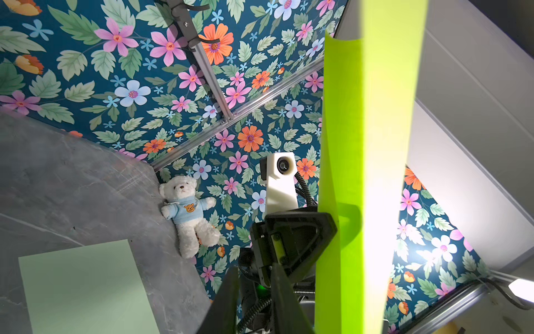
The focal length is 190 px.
**Gripper needs to face the pale green sheet at (84, 289). What's the shift across and up/down? Tell me briefly.**
About 31.9 centimetres left and 25.2 centimetres down.

**Let me know the depth of the pale green sheet at (84, 289). Tell me briefly.**
Roughly 34.1 centimetres.

